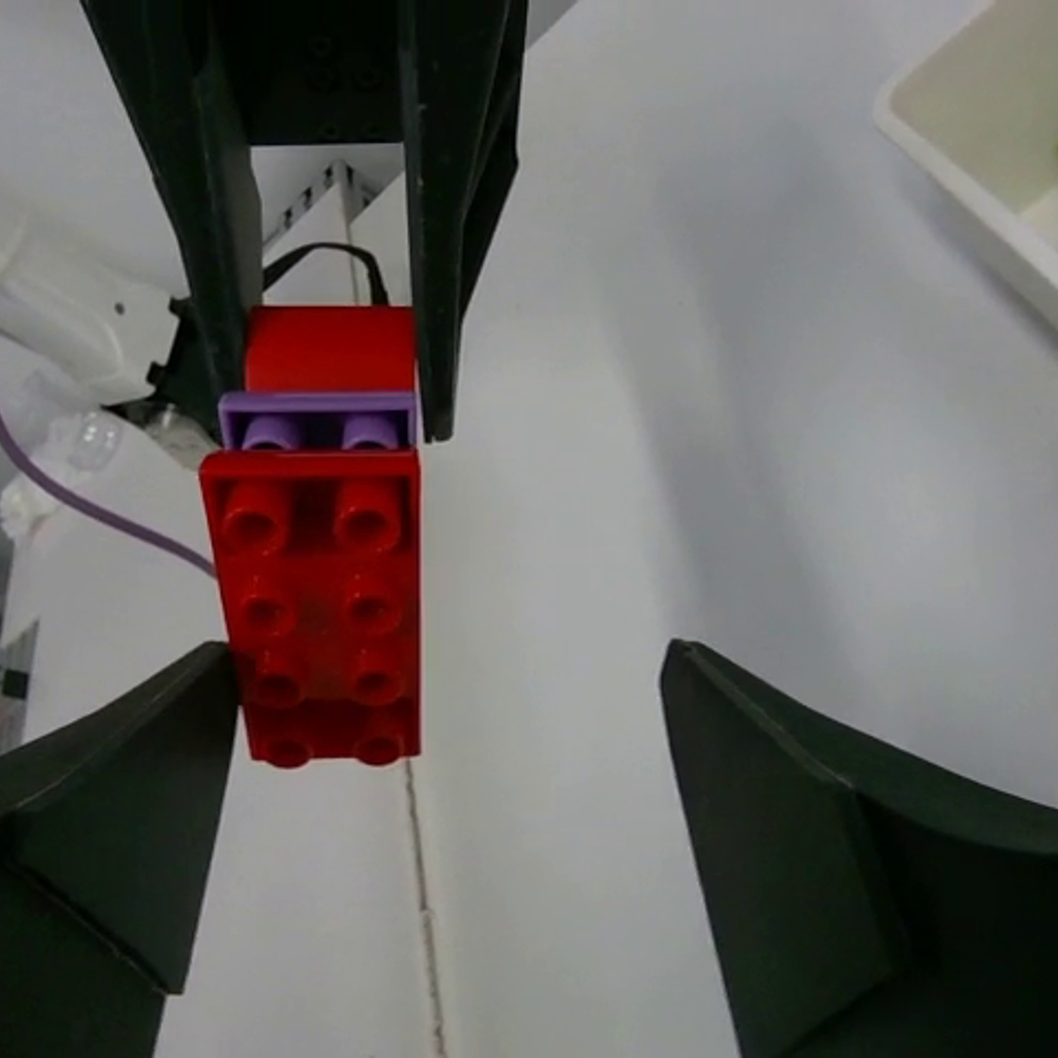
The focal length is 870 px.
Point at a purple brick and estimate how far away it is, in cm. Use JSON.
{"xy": [369, 417], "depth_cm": 13.8}
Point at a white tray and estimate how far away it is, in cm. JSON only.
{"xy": [986, 111], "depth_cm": 31.2}
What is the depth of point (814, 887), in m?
0.088
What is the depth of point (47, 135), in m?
0.766
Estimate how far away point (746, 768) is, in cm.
10.8
